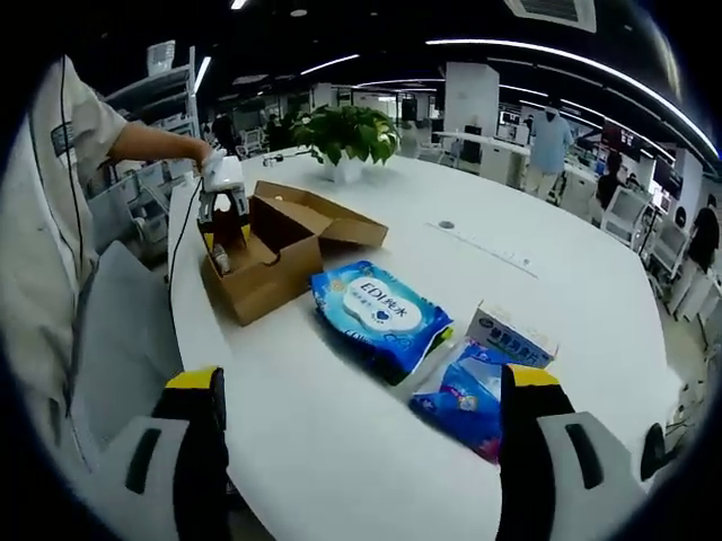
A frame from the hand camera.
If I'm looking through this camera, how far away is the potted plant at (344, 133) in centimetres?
Roughly 68.4 cm
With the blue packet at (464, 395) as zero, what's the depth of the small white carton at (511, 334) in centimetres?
Roughly 4.3 cm
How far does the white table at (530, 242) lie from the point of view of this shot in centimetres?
Roughly 49.3 cm
